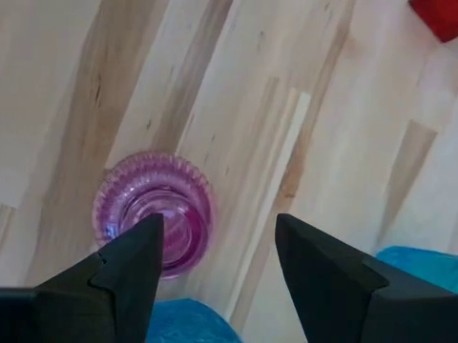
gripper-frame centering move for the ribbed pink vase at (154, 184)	3.9 centimetres to the left, 2.5 centimetres down
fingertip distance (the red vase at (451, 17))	28.7 centimetres
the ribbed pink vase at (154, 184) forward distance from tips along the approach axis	10.3 centimetres
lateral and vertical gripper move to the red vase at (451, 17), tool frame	20.0 centimetres to the right, 9.1 centimetres up
